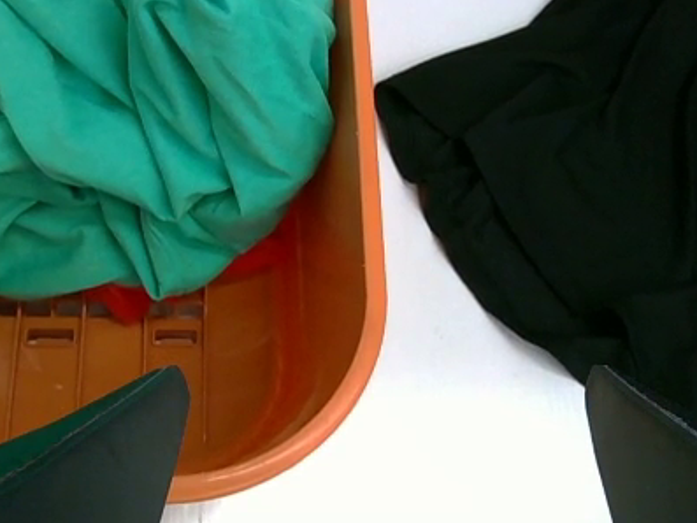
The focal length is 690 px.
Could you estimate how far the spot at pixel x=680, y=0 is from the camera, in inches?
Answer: 22.6 in
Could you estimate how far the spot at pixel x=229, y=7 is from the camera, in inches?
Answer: 10.0 in
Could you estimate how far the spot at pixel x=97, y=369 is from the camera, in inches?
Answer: 14.9 in
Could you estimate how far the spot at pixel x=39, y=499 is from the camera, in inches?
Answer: 3.5 in
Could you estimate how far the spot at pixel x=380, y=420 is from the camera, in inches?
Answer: 16.4 in
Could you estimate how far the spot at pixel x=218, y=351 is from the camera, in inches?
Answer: 15.7 in
